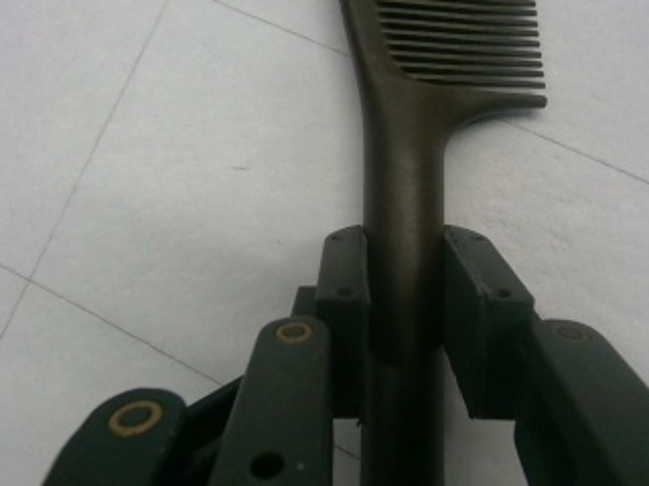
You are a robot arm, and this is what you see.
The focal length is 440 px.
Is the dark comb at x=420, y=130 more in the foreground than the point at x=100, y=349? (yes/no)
yes
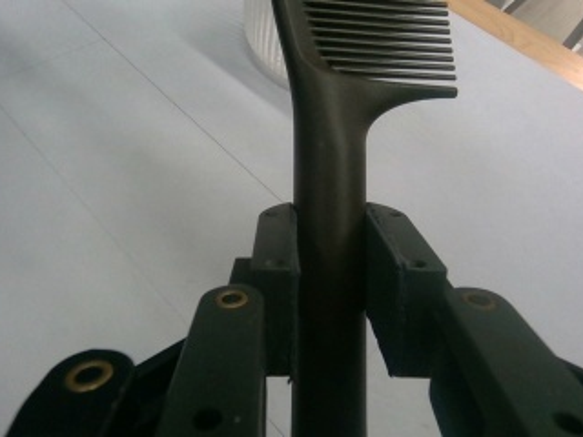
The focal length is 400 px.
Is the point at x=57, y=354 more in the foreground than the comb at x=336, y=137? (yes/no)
no
